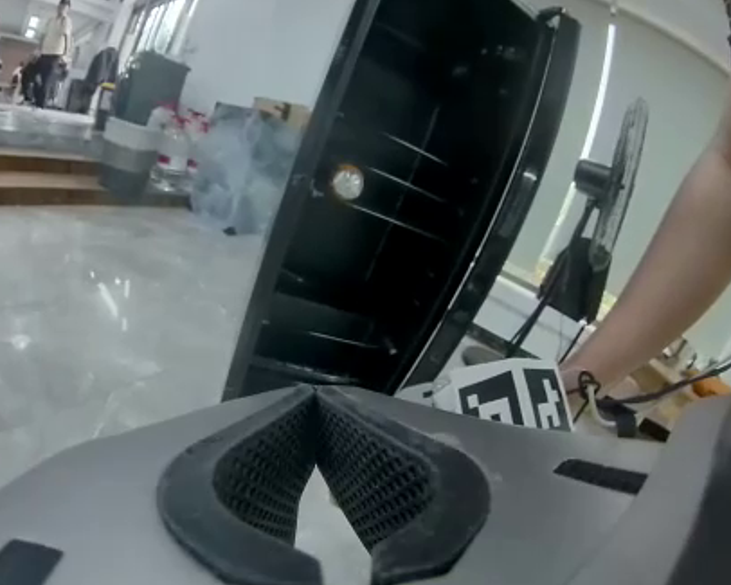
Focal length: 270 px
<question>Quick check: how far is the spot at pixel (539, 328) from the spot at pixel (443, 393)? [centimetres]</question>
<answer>167.3 cm</answer>
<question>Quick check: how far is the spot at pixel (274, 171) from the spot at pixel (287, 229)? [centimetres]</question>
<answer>138.9 cm</answer>
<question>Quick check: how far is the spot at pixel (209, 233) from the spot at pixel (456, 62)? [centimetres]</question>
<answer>148.4 cm</answer>
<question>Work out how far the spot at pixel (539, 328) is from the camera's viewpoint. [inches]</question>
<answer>62.3 in</answer>
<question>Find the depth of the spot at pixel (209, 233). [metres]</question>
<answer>1.416 m</answer>
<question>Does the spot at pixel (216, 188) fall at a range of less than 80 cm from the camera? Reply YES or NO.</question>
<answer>NO</answer>
